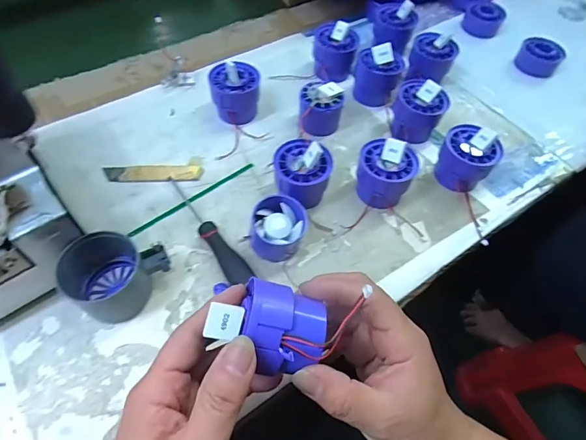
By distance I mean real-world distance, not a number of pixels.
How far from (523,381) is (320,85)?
2.558 feet

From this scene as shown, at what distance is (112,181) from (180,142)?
0.084 meters

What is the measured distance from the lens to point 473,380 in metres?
0.933

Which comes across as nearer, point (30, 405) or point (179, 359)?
point (179, 359)

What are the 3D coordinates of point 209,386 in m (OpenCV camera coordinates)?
(-0.042, 0.085, 0.199)

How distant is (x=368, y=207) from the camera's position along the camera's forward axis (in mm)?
393

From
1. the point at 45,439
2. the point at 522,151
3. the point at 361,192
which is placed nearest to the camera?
the point at 45,439

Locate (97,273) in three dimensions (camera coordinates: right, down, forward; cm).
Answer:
(-16.9, 4.6, 33.8)

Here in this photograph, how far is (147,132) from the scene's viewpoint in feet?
1.456

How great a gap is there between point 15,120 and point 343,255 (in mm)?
269

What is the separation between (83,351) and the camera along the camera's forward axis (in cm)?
31.0

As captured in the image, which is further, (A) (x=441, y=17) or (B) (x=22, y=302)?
(A) (x=441, y=17)

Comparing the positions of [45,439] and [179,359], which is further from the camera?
[45,439]

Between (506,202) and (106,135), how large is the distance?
1.436ft

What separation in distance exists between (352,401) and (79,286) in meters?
0.241

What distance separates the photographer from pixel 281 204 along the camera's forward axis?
357 millimetres

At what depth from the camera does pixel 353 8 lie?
2.011 ft

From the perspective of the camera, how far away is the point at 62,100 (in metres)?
0.459

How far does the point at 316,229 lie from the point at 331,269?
0.150ft

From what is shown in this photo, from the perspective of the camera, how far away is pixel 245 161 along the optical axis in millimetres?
427

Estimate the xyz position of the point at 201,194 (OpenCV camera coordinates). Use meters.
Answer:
(-0.092, -0.025, 0.396)

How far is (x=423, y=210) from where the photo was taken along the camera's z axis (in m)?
0.396

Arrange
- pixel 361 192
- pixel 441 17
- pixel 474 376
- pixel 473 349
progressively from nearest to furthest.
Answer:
pixel 361 192, pixel 441 17, pixel 474 376, pixel 473 349
